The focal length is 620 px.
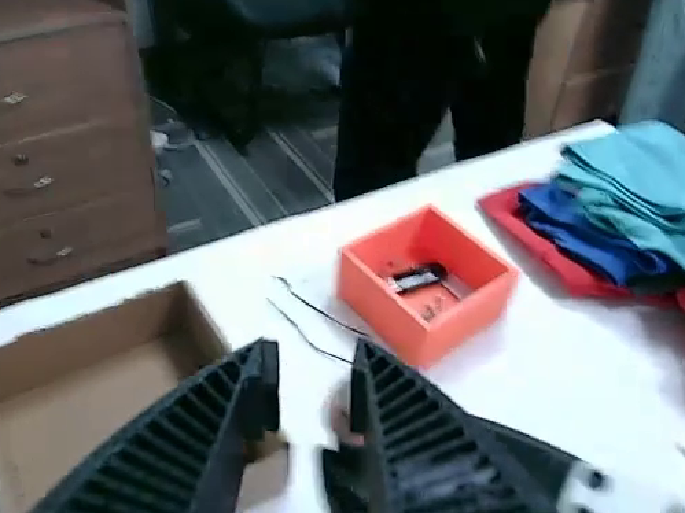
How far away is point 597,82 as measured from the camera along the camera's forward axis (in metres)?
1.808

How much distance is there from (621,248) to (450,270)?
0.445 feet

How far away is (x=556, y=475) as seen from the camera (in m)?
0.159

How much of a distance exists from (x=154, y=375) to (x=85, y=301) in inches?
3.72

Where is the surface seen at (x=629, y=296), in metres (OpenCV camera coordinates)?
(0.241, 0.034, 0.537)

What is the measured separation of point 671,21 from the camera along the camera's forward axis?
4.475ft

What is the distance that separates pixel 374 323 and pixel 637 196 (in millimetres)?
244

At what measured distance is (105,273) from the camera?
1.336 metres

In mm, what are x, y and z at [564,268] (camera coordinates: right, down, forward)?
(183, 10, 523)

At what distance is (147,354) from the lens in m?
0.447

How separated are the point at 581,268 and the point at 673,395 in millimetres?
116

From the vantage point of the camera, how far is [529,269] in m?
0.550

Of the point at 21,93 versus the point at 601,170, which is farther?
the point at 21,93

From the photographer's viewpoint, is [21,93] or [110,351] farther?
[21,93]

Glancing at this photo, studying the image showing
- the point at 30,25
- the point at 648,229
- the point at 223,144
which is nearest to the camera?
the point at 648,229

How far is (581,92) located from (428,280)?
1.499 meters

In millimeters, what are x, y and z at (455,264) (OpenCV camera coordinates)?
(93, 6, 521)

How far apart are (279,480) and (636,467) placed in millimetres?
239

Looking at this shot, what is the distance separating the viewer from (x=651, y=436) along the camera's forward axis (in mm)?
443

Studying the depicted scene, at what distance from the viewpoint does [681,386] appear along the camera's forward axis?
47.7 cm

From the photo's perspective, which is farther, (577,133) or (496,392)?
(577,133)

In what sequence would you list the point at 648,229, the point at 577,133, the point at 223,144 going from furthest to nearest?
the point at 223,144
the point at 577,133
the point at 648,229

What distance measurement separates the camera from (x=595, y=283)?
0.517 m
